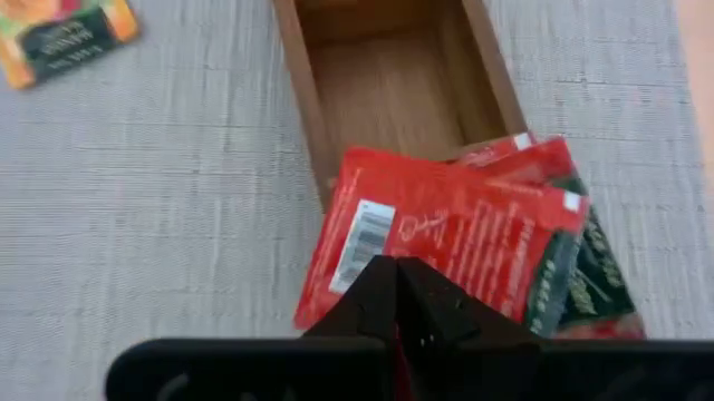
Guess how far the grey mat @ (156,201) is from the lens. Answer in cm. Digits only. 16.8
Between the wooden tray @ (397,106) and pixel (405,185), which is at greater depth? wooden tray @ (397,106)
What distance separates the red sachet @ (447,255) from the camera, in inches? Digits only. 3.8
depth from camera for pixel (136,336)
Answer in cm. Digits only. 15.8
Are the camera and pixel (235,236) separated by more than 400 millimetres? No.
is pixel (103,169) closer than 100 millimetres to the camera No.
